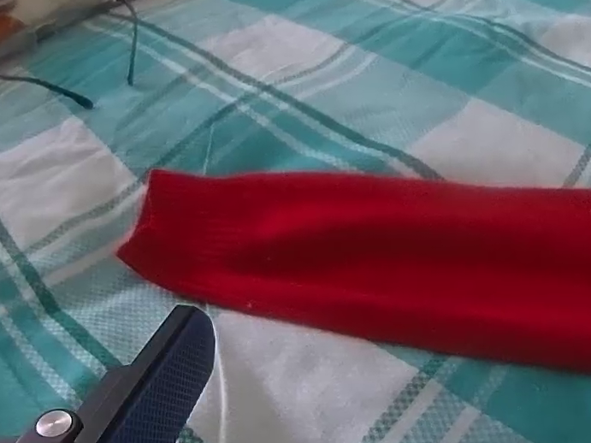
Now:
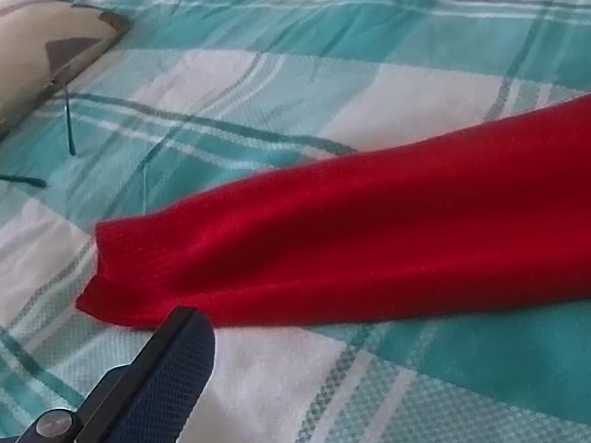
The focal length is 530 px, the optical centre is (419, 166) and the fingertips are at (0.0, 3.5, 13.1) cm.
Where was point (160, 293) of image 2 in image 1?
[214, 265]
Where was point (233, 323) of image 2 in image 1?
[296, 320]
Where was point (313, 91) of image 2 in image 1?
[402, 102]
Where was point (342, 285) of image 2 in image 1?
[415, 310]
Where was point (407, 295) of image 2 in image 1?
[476, 335]
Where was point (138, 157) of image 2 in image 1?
[207, 112]
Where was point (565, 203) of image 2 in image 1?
out of view
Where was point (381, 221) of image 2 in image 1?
[461, 256]
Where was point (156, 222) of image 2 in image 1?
[220, 188]
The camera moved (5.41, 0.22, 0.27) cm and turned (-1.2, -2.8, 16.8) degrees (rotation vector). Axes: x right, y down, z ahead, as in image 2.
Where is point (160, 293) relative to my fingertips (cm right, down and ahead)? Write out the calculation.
Same point in image 1: (214, 265)
Lens distortion: too large to triangulate
Depth: about 20.8 cm
Right of the camera: about -11.4 cm
Down from the camera: about 5.6 cm
From the fingertips = (right, down, depth) - fingertips = (-11.4, 5.6, 20.8) - (0.0, 3.5, 13.1) = (-11.4, 2.1, 7.7) cm
Is that point where the fingertips would close? no
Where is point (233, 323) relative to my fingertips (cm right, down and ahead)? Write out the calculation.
Same point in image 1: (296, 320)
Lens distortion: too large to triangulate
Depth: about 18.8 cm
Right of the camera: about -7.1 cm
Down from the camera: about 6.0 cm
From the fingertips = (right, down, depth) - fingertips = (-7.1, 6.0, 18.8) - (0.0, 3.5, 13.1) = (-7.1, 2.5, 5.7) cm
Is that point where the fingertips would close? no
